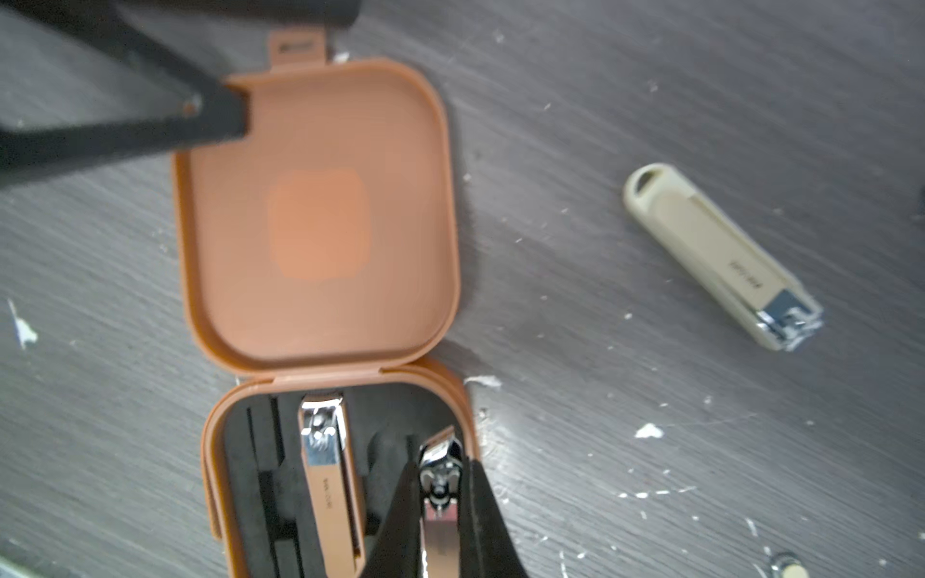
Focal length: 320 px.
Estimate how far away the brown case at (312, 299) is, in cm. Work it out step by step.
Actual span ≈ 10.9 cm
Opposite edges: (186, 311), (460, 285)
Apparent span = √((460 - 186)² + (311 - 285)²) = 275 px
Distance from the camera = focal length · actual span / apparent span = 320 · 10.9 / 275 = 12.7 cm
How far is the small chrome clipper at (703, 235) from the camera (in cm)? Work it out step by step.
Actual span ≈ 8.4 cm
Opposite edges: (638, 169), (805, 338)
Apparent span = √((805 - 638)² + (338 - 169)²) = 238 px
Distance from the camera = focal length · actual span / apparent span = 320 · 8.4 / 238 = 11.3 cm
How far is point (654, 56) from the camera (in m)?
0.122
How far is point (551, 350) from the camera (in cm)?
13.7
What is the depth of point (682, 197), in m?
0.120
